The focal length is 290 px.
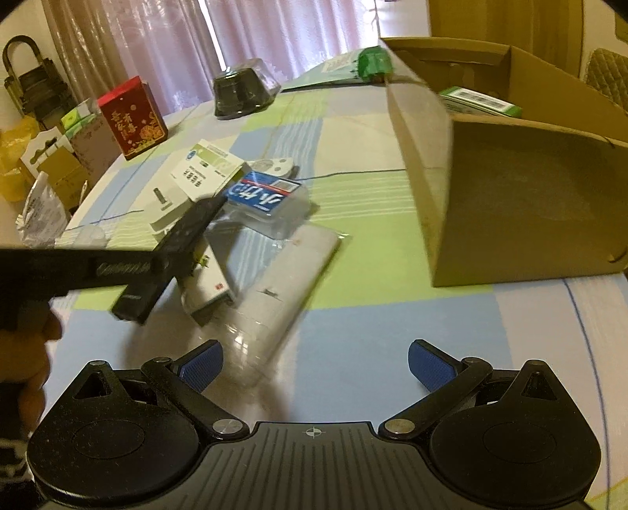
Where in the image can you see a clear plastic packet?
(275, 298)

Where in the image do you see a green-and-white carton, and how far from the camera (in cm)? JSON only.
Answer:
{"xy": [481, 102], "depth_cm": 14.5}

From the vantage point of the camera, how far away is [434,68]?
1.061ft

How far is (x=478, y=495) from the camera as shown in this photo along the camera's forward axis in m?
0.033

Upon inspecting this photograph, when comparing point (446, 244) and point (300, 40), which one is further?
point (300, 40)

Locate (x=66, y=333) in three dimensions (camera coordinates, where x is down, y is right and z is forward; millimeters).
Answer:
(71, -286, 247)

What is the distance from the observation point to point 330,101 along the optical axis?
472mm

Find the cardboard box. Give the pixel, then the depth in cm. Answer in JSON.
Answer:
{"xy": [522, 204], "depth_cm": 13.4}

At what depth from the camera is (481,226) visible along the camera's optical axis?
0.152 meters

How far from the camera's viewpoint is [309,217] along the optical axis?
0.279m

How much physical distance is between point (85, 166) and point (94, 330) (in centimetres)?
107.3

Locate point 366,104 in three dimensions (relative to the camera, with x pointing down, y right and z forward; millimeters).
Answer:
(-286, 92, 437)

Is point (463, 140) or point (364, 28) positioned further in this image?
point (364, 28)

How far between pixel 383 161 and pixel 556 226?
218 millimetres

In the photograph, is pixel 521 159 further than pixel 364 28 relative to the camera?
No

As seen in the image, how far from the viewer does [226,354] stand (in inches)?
7.11

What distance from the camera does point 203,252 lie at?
0.237 m

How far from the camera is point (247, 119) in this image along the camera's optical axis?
0.489m

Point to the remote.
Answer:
(139, 296)

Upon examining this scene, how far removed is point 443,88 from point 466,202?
0.332m

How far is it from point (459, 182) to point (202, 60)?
1.600m
